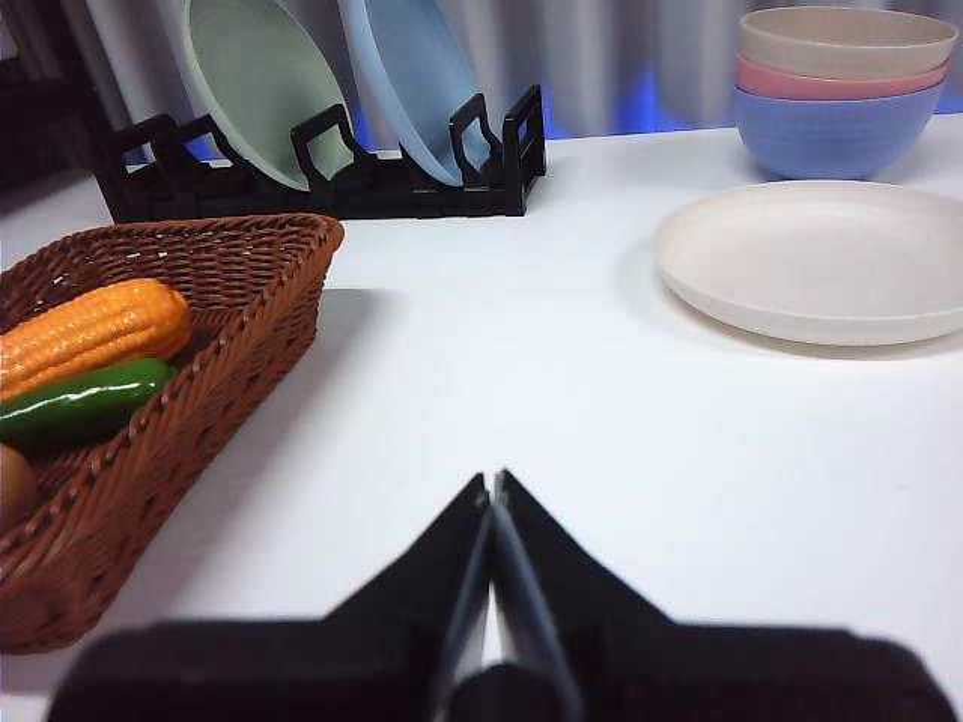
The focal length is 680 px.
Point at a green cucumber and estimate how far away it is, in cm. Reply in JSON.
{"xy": [78, 409], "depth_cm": 31.6}
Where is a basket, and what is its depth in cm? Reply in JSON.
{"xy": [249, 274], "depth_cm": 43.4}
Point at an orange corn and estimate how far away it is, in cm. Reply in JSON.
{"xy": [128, 319], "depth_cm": 35.3}
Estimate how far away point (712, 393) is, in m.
0.337
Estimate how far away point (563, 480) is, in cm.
29.7
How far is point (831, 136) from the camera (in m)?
0.494
